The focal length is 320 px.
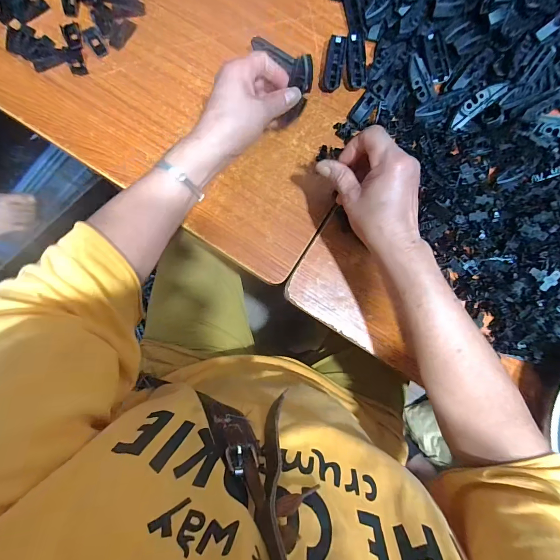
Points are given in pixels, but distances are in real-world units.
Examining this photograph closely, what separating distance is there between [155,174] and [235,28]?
273 mm

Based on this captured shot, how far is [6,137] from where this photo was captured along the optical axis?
0.933m

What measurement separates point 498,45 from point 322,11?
0.758 ft

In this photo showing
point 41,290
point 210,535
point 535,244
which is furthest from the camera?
point 535,244

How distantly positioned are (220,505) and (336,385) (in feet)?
0.999

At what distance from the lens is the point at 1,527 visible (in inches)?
5.29

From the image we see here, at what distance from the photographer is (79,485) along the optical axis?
0.173 metres

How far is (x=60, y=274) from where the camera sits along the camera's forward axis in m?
0.268

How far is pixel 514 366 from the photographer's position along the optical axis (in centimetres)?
40.1

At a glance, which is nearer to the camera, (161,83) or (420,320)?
(420,320)

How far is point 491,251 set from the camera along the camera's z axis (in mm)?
390

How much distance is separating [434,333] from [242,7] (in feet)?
1.565

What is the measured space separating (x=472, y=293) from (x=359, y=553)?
12.12 inches

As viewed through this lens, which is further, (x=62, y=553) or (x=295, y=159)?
(x=295, y=159)

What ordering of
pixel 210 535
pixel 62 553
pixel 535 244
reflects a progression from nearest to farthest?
pixel 62 553
pixel 210 535
pixel 535 244

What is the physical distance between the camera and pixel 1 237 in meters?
0.714

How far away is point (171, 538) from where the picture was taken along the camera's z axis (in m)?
0.171

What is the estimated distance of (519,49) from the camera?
38.0 cm

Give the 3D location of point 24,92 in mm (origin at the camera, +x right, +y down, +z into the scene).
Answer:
(-322, -236, 402)

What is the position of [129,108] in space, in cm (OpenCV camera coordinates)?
(-19.1, -21.8, 40.5)

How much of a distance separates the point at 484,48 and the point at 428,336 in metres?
0.375

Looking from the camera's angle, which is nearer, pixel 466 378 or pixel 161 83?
pixel 466 378

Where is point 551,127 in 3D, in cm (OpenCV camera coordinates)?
(34.4, -19.4, 40.3)
